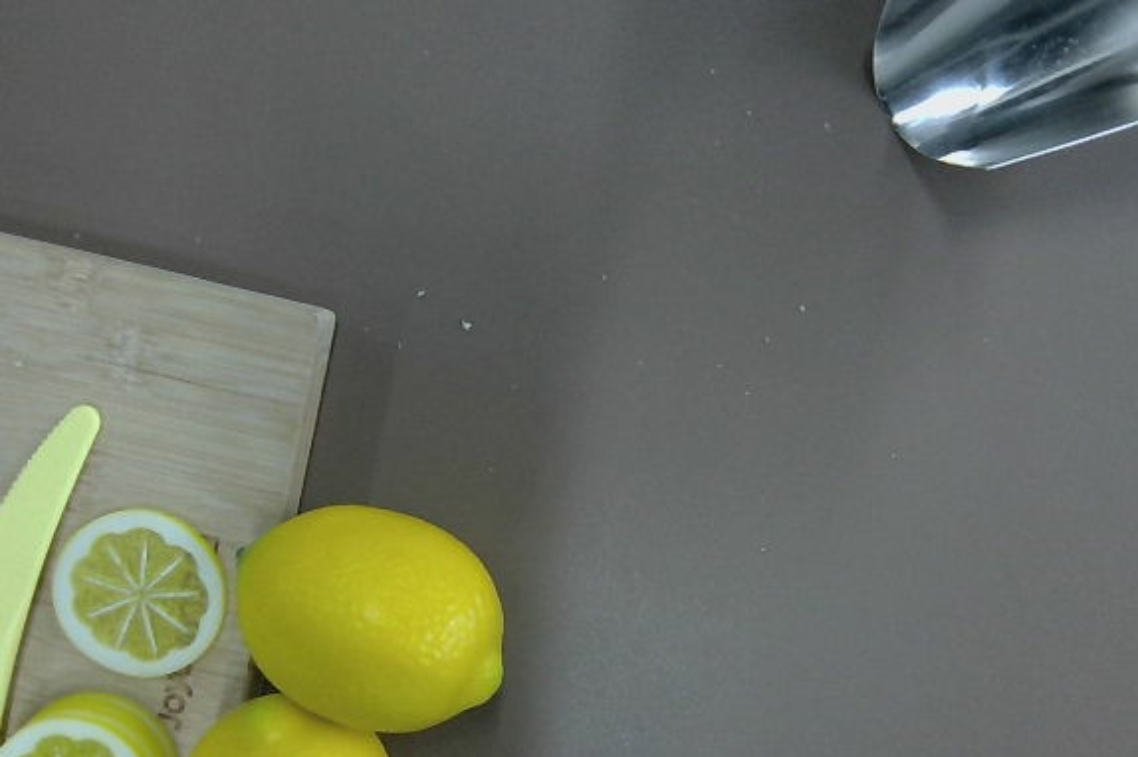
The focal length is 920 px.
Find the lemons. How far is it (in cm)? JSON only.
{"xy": [367, 615], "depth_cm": 27.0}
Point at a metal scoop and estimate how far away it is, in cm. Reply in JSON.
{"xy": [1051, 20], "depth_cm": 29.2}
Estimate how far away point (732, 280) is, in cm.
32.4
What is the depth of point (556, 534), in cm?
33.1
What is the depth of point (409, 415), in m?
0.328
